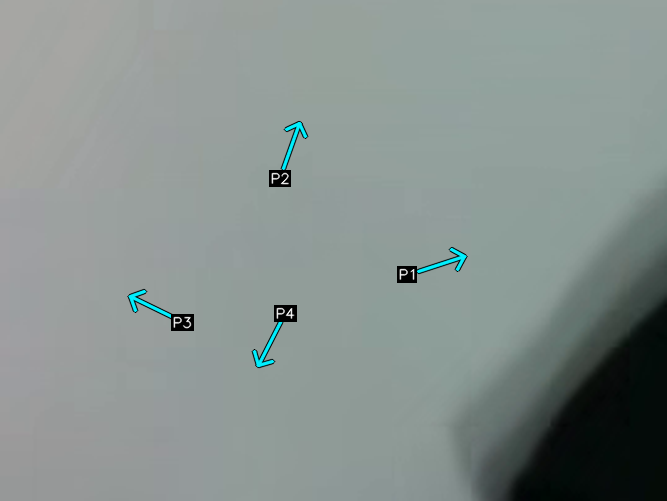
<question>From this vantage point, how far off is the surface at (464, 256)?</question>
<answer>7.7 inches.</answer>
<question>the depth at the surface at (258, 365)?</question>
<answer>6.7 inches.</answer>
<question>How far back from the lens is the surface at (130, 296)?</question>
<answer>6.3 inches.</answer>
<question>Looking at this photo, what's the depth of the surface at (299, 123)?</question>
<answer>7.1 inches.</answer>
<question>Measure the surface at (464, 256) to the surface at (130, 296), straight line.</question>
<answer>2.1 inches.</answer>
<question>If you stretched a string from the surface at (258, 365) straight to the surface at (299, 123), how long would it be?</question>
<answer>1.2 inches.</answer>
